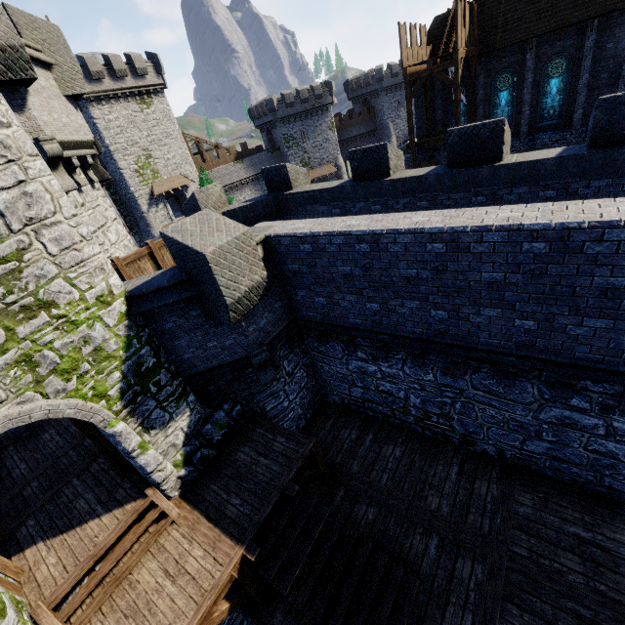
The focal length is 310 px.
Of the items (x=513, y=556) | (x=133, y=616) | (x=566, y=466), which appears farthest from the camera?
(x=566, y=466)

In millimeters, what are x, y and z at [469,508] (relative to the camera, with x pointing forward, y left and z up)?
(7961, -3993, -4988)

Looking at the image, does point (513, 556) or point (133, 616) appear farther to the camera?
point (513, 556)

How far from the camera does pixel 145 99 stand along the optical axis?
118ft

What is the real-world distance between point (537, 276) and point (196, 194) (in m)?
10.9

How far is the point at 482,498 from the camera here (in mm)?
8055

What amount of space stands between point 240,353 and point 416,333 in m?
4.42

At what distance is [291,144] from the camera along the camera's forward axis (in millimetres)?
50500

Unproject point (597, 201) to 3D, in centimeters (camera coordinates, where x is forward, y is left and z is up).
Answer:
(483, -440, 171)

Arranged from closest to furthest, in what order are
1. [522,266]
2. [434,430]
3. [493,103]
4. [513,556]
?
[522,266] < [513,556] < [434,430] < [493,103]

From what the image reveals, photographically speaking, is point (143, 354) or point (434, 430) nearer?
point (143, 354)

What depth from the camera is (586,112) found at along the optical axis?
21.1 meters

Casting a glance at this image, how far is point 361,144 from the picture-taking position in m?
59.0

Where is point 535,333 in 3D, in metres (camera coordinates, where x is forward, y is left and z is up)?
(5.66, -4.04, -0.38)

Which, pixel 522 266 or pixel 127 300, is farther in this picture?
pixel 127 300

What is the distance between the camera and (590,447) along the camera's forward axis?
22.8ft

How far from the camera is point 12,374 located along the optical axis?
538 centimetres

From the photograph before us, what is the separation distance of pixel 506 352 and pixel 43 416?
28.8 feet

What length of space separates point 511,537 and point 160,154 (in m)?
45.8

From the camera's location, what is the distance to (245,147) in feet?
160

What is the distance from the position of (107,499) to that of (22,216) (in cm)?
682

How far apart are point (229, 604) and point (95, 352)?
5919 millimetres

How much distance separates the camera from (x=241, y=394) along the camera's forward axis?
9.48 meters
